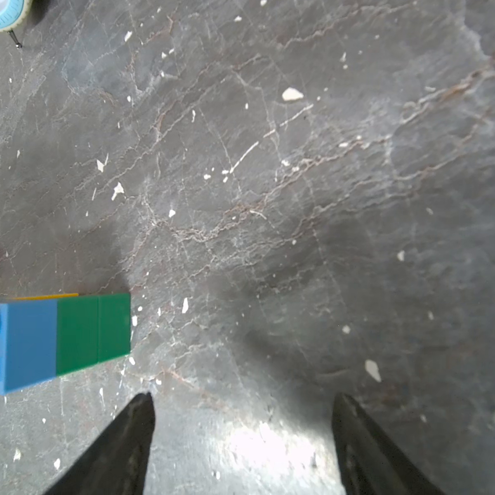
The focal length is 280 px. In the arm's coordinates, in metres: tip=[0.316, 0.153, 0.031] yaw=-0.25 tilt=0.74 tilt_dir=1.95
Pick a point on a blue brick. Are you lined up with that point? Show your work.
Blue brick: pixel (3, 354)
Spot straight below the gripper: (272, 385)
Gap right in the image ≈ -0.088 m
Gap up in the image ≈ 0.013 m
Image right, in the arm's axes = (cos(yaw), sin(yaw)) = (cos(-0.25), sin(-0.25)) = (0.969, -0.247)
Image up, in the arm's axes = (-sin(yaw), cos(yaw)) = (0.247, 0.969)
Move = gap right * image right + gap up * image up = -0.088 * (0.969, -0.247) + 0.013 * (0.247, 0.969) = (-0.082, 0.034) m
Goal = tip + move = (0.316, 0.153) + (-0.082, 0.034) = (0.234, 0.187) m
Length of the move = sqrt((-0.082)^2 + 0.034^2) = 0.089 m
Lined up (within 0.02 m)? 0.089 >= 0.02, so no
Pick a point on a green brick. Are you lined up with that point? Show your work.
Green brick: pixel (77, 310)
Spot straight below the gripper: (272, 385)
Gap right in the image ≈ -0.088 m
Gap up in the image ≈ 0.026 m
Image right, in the arm's axes = (cos(yaw), sin(yaw)) = (cos(-0.25), sin(-0.25)) = (0.969, -0.247)
Image up, in the arm's axes = (-sin(yaw), cos(yaw)) = (0.247, 0.969)
Move = gap right * image right + gap up * image up = -0.088 * (0.969, -0.247) + 0.026 * (0.247, 0.969) = (-0.079, 0.047) m
Goal = tip + move = (0.316, 0.153) + (-0.079, 0.047) = (0.237, 0.200) m
Length of the move = sqrt((-0.079)^2 + 0.047^2) = 0.092 m
Lined up (within 0.02 m)? 0.092 >= 0.02, so no
